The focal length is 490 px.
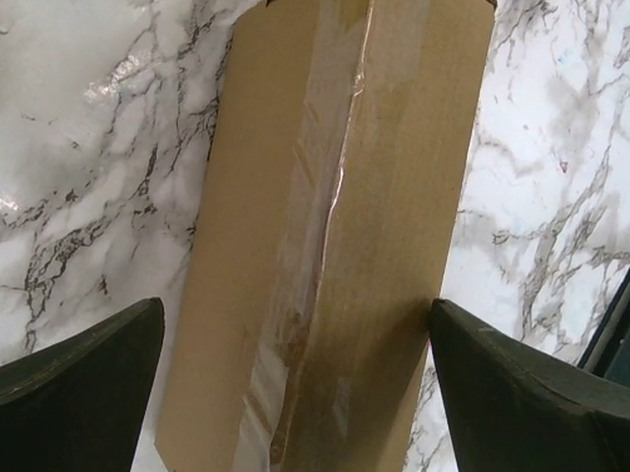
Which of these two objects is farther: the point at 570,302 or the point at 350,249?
the point at 570,302

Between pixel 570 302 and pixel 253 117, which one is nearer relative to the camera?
pixel 253 117

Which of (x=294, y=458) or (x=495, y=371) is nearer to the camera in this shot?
(x=495, y=371)

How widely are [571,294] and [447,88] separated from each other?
0.815 feet

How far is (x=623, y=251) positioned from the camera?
1.153ft

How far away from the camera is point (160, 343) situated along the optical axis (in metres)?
0.146

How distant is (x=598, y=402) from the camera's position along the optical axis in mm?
72

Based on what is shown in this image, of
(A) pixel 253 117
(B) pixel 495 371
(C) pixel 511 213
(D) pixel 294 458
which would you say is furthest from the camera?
(C) pixel 511 213

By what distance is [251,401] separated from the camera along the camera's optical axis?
13.8cm

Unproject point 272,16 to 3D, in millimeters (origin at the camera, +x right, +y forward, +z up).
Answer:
(-15, 169, 75)

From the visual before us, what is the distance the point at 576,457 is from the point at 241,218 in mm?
121

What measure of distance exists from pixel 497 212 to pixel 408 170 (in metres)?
0.175

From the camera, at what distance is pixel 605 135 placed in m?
0.329

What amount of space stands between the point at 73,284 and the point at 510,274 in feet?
0.787

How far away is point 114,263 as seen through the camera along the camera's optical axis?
193 millimetres

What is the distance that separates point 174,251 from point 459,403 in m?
0.130

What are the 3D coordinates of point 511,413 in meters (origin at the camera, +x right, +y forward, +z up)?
(0.036, 0.088, -0.033)

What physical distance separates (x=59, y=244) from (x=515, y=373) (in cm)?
16.5

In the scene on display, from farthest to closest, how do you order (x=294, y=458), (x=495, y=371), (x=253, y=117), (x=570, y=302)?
(x=570, y=302) > (x=253, y=117) > (x=294, y=458) > (x=495, y=371)

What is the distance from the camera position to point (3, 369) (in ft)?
0.300

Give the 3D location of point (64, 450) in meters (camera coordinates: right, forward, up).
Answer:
(-0.047, 0.091, -0.040)

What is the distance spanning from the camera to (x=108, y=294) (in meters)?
0.193

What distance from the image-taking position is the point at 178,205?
7.99 inches
